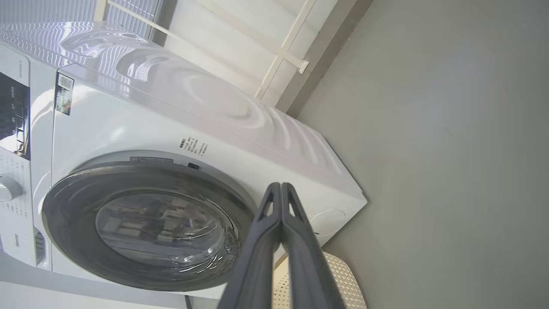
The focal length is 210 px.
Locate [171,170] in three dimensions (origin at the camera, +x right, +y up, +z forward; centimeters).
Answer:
(-18.2, 0.2, 37.2)

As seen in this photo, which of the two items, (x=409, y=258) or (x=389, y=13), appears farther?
(x=389, y=13)

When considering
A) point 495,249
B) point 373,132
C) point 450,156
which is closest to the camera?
point 495,249

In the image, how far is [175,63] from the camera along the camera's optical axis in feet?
1.938

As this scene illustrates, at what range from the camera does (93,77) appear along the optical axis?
0.335 metres

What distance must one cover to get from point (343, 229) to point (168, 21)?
1.221m

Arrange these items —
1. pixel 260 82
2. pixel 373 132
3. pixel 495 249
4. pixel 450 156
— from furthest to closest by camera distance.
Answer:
pixel 260 82, pixel 373 132, pixel 450 156, pixel 495 249

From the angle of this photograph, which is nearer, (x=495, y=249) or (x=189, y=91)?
(x=495, y=249)

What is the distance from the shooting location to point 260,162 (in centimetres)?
43.7

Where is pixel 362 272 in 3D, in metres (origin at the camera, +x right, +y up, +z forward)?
(0.221, -0.253, 0.523)

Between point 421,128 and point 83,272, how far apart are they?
961 mm

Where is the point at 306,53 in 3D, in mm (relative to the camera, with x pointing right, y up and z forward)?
(183, 675, 1188)

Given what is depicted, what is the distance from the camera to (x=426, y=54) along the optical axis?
555mm

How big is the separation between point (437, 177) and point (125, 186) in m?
0.627

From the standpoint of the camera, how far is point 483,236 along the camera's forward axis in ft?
1.134

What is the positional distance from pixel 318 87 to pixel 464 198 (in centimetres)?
79.4

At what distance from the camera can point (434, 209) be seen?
1.407 feet

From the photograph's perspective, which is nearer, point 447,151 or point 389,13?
point 447,151

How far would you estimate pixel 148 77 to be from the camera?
435mm

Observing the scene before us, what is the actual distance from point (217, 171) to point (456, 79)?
0.575 metres

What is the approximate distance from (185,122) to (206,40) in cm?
97.6

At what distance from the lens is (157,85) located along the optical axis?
43.2 centimetres

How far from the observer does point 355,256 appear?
55.6 cm
